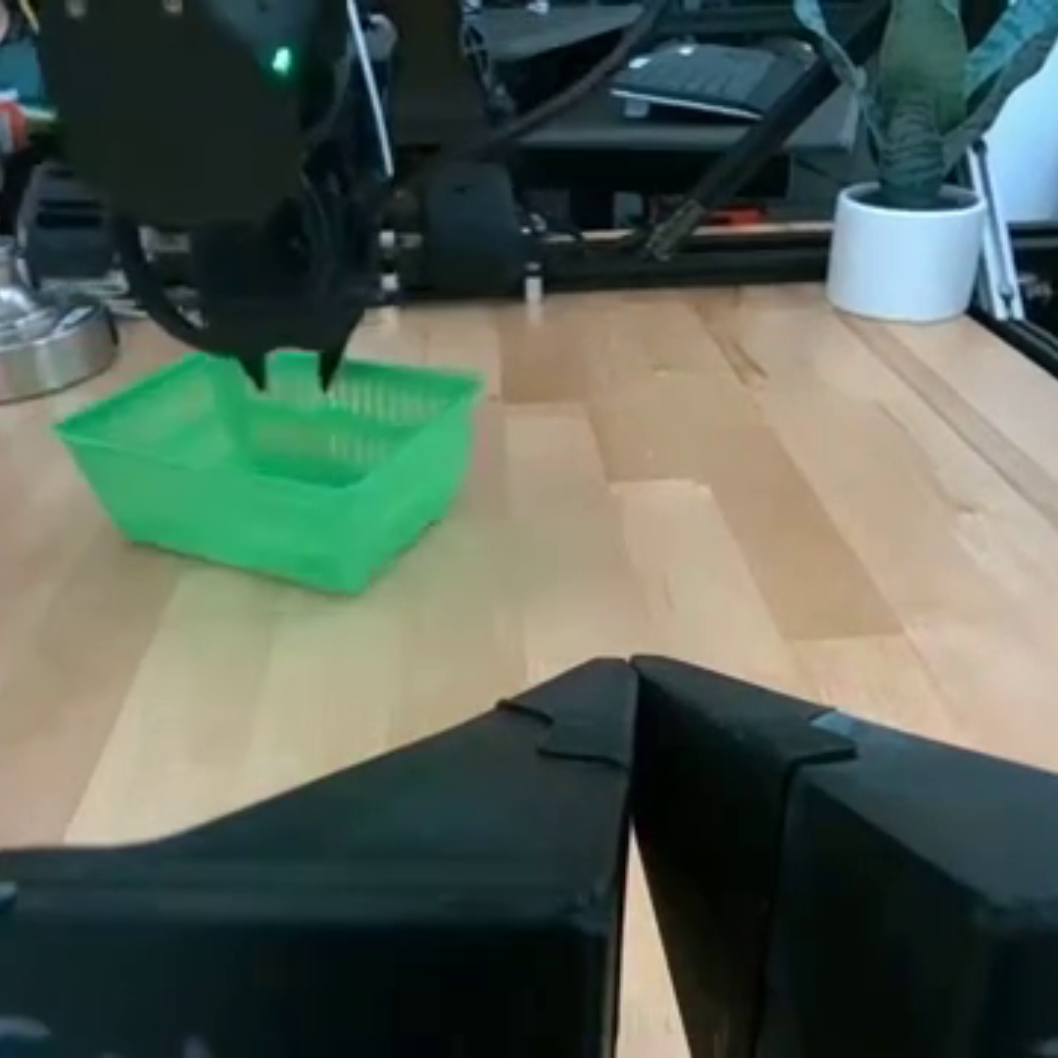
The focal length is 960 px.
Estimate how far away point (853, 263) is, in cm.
71.9
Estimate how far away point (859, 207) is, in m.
0.699
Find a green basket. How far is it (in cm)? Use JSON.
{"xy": [289, 442], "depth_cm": 47.6}
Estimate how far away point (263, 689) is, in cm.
33.8
